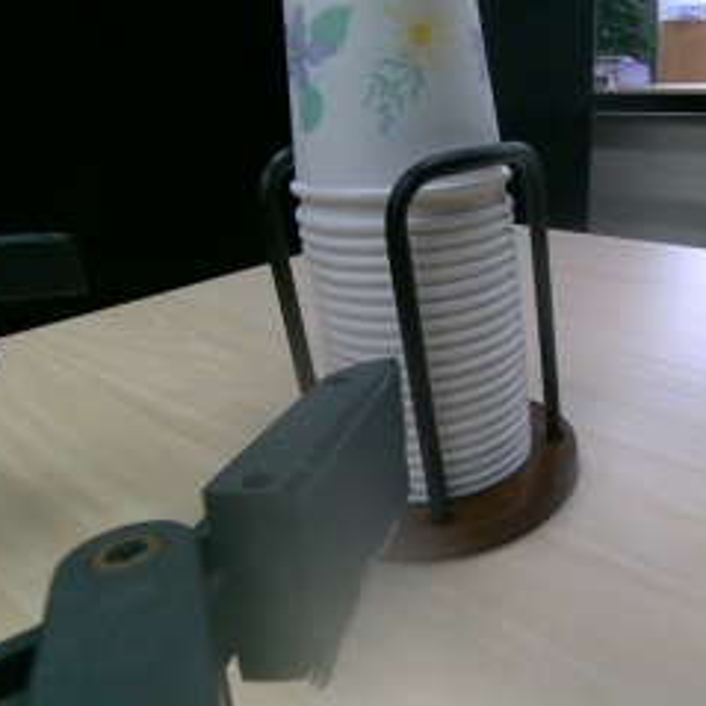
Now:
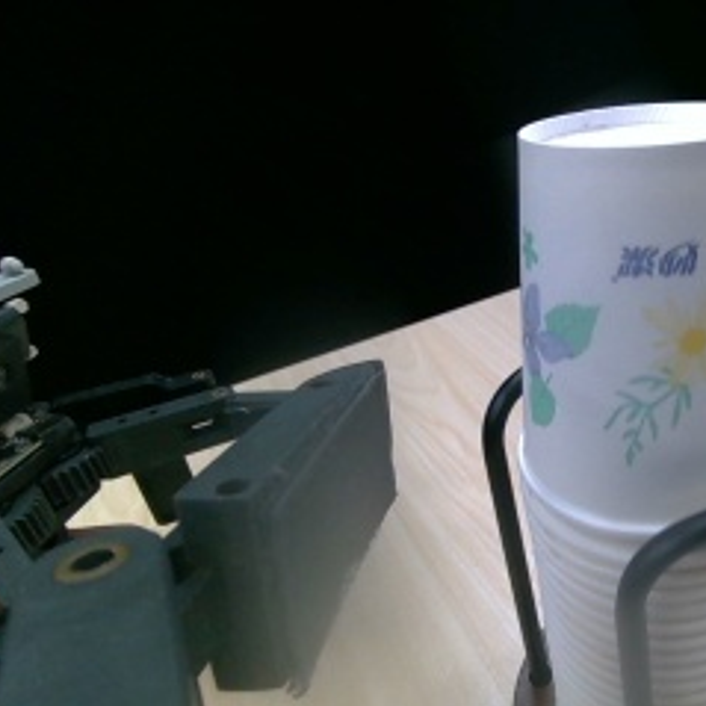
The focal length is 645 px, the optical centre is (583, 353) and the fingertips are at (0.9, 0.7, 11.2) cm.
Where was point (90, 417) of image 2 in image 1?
out of view
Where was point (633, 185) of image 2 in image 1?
out of view
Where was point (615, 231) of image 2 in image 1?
out of view
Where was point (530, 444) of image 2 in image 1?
[303, 155]
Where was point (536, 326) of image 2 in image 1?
[301, 40]
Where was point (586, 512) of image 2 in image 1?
[353, 187]
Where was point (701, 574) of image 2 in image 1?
[447, 235]
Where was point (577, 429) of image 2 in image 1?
[341, 112]
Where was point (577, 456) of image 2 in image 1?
[342, 138]
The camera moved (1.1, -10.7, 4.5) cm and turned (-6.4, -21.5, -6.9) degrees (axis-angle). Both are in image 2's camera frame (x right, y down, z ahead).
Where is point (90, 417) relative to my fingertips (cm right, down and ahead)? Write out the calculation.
In image 1: out of view, so can't triangulate
Depth by eye ≈ 23.6 cm
Right of the camera ≈ -18.3 cm
Down from the camera ≈ 2.4 cm
From the fingertips = (right, down, depth) - fingertips = (-18.3, 2.4, 23.6) - (0.9, 0.7, 11.2) = (-19.2, 1.7, 12.4) cm
Between the fingers? no
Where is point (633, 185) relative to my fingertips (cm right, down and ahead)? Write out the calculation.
In image 1: out of view, so can't triangulate
Depth by eye ≈ 11.3 cm
Right of the camera = (x - centre x) * depth / focal length = (633 - 583) * 11.3 / 645 = 0.9 cm
Down from the camera = (y - centre y) * depth / focal length = (185 - 353) * 11.3 / 645 = -2.9 cm
From the fingertips = (right, down, depth) - fingertips = (0.9, -2.9, 11.3) - (0.9, 0.7, 11.2) = (0.0, -3.6, 0.1) cm
Between the fingers? no
